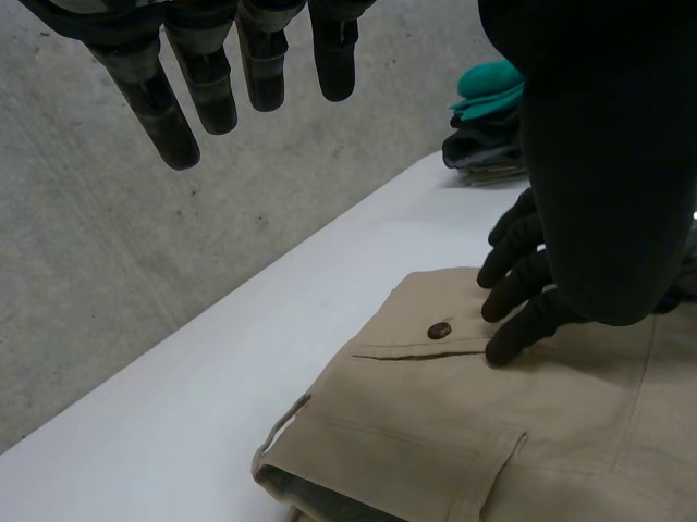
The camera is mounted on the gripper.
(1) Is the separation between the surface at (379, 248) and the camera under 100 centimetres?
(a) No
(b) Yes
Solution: b
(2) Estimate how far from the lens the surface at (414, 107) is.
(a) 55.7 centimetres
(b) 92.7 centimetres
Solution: b
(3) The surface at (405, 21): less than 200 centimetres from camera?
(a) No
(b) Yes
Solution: b
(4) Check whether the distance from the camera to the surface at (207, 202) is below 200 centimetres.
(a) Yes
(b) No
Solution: a
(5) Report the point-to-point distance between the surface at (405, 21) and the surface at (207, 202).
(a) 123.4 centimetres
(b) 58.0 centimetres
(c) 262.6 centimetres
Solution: b
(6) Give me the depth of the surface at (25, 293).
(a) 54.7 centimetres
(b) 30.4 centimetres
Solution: a
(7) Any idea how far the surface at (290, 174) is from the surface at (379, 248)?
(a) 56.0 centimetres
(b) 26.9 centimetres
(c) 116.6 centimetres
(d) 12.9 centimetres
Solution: b
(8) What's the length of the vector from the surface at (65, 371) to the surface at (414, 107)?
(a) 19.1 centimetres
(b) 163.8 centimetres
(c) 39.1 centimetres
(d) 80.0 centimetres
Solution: d
